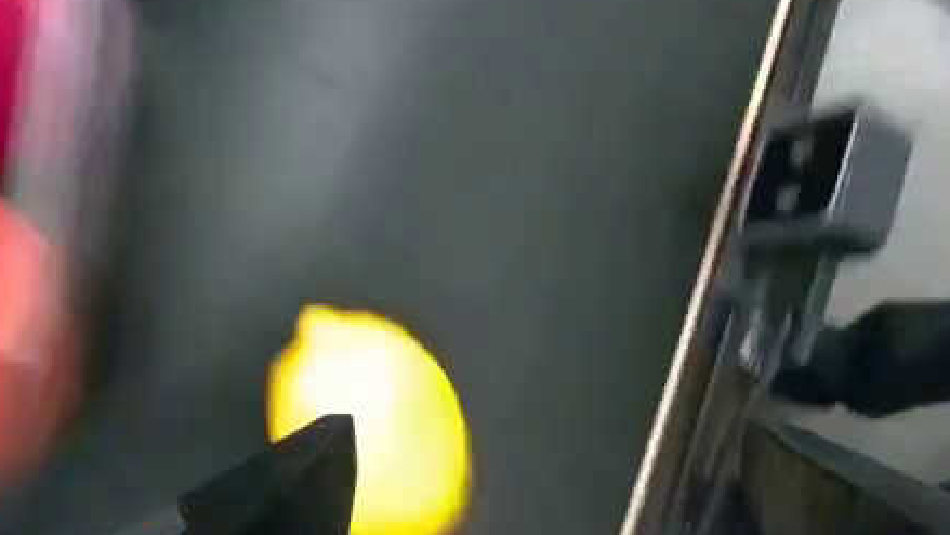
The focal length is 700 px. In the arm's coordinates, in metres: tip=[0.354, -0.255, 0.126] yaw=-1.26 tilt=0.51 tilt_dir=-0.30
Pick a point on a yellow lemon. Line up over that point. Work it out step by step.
Yellow lemon: pixel (351, 367)
Where the gripper would land: (435, 417)
Offset right in the picture ≈ -0.023 m
Offset up in the picture ≈ 0.014 m
Picture right, in the arm's axes = (cos(yaw), sin(yaw)) = (cos(-1.26), sin(-1.26)) = (0.306, -0.952)
Picture up, in the arm's axes = (-sin(yaw), cos(yaw)) = (0.952, 0.306)
Move = offset right · picture right + offset up · picture up = -0.023 · (0.306, -0.952) + 0.014 · (0.952, 0.306) = (0.006, 0.026) m
Target = tip + move = (0.354, -0.255) + (0.006, 0.026) = (0.360, -0.229) m
Distance to move = √(0.006² + 0.026²) = 0.027 m
Lined up before the move (within 0.02 m)? 0.027 ≥ 0.02, so no
